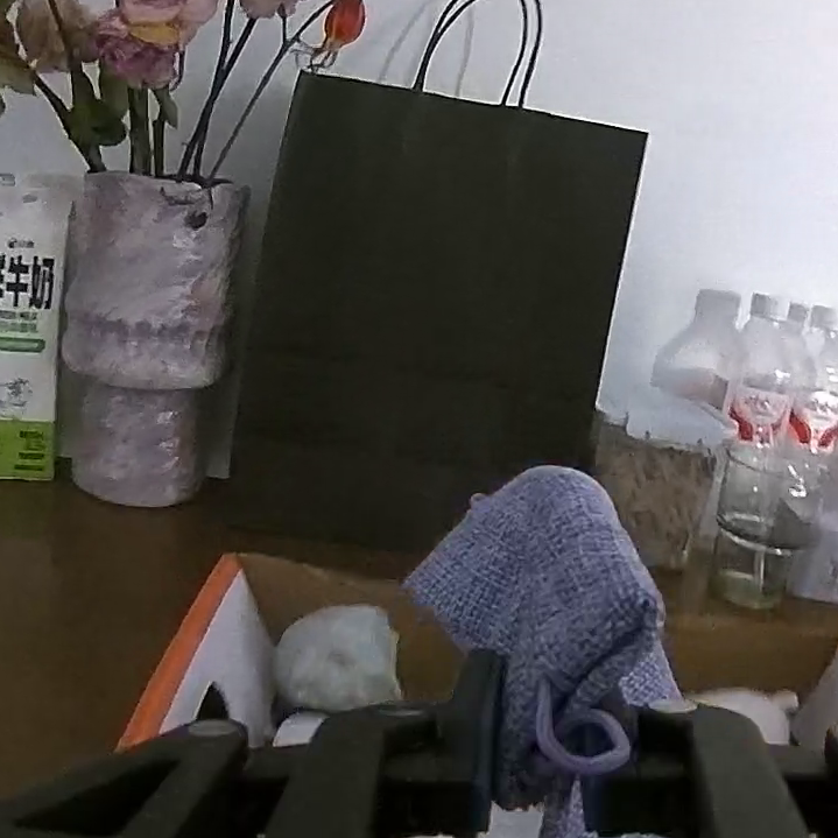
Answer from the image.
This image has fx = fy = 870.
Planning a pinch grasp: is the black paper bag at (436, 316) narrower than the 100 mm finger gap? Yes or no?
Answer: no
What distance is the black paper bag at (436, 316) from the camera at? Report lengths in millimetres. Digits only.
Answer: 605
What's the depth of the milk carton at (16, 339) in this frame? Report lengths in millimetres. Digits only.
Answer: 568
